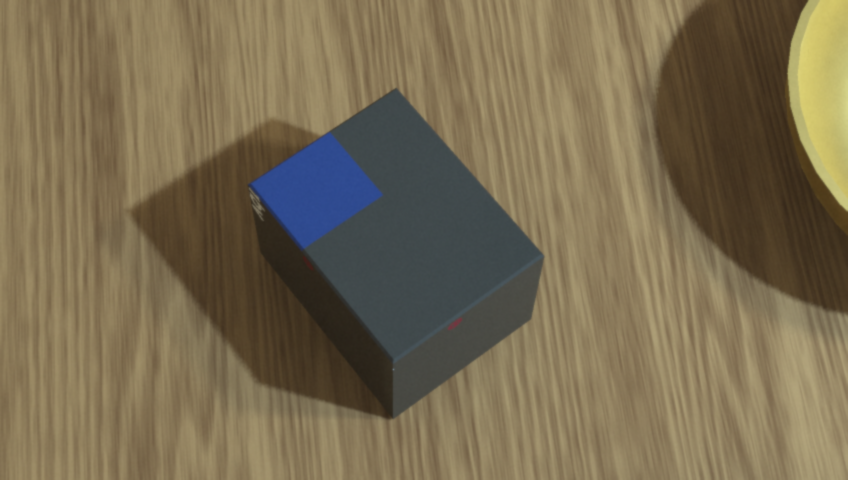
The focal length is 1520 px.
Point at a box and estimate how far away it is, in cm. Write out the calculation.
Location: (395, 250)
Edges: (313, 142), (482, 354)
Size in pixels = √((482 - 313)² + (354 - 142)²) = 271 px
True size ≈ 8.2 cm
Depth = focal length · true size / size in pixels = 1520 · 8.2 / 271 = 46.0 cm
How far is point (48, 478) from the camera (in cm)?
44.9
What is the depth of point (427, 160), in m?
0.441
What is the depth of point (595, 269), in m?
0.481
